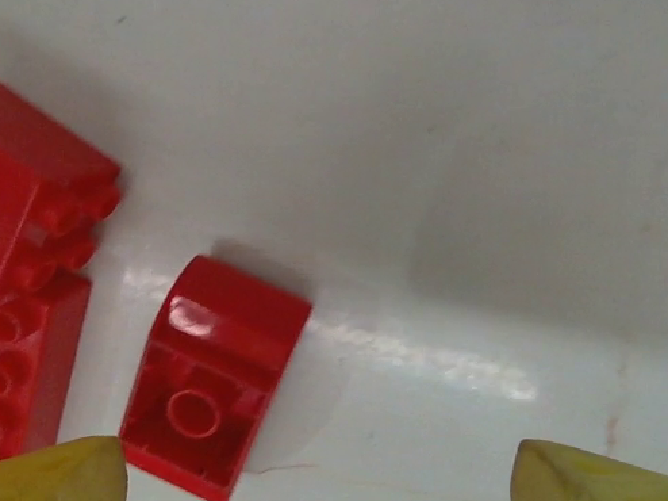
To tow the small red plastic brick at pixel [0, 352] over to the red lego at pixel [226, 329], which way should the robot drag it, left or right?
right

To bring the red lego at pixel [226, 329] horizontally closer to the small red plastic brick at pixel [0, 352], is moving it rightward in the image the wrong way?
yes

